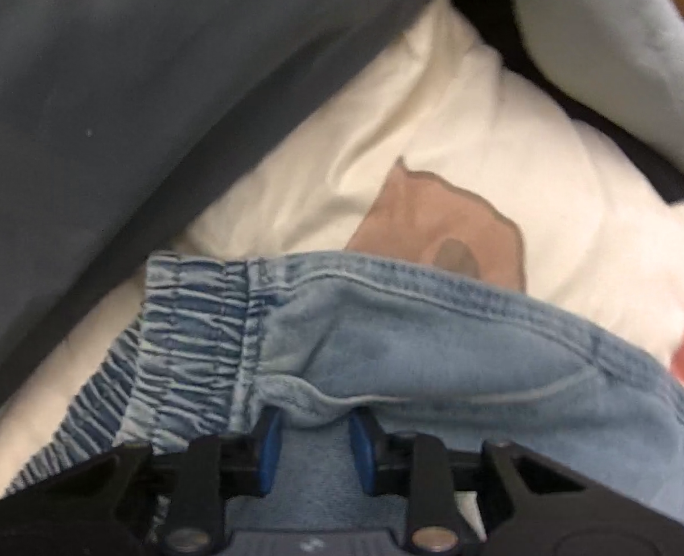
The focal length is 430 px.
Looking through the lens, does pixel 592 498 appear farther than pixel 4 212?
No

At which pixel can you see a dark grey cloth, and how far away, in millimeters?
(60, 85), 92 millimeters

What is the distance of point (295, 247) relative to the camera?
0.15 m

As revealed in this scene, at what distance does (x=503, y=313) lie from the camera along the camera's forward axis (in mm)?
136

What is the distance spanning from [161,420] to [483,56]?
0.707 feet

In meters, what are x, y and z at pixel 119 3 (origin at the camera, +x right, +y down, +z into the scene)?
(-0.061, -0.082, 0.091)

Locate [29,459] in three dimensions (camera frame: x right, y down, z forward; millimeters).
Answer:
(-121, 69, 120)

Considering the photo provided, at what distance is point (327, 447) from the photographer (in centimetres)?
13.2

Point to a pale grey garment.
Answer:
[628, 46]

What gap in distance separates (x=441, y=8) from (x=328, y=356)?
0.586ft

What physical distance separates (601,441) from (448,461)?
0.09m

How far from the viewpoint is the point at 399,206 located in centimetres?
15.7

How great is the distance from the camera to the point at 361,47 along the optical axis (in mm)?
155

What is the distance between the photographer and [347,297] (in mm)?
139

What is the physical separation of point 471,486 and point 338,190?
0.364 ft

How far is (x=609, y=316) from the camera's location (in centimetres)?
14.7

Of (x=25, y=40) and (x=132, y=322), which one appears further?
(x=132, y=322)

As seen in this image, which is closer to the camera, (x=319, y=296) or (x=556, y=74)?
(x=319, y=296)

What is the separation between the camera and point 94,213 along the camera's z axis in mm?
118
